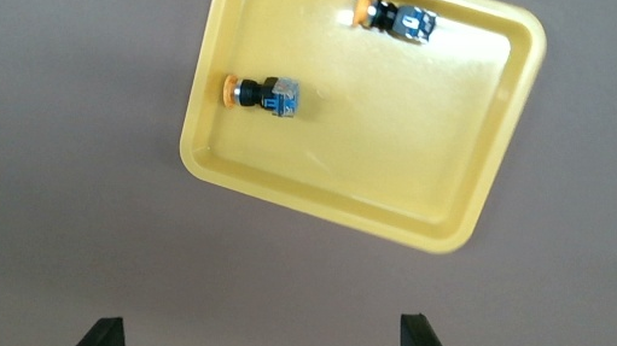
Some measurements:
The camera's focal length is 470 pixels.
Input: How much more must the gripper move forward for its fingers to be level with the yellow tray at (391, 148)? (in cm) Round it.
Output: 35
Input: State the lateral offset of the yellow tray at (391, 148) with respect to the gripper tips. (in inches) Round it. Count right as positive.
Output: 5
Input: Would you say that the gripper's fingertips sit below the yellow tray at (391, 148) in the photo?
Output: yes
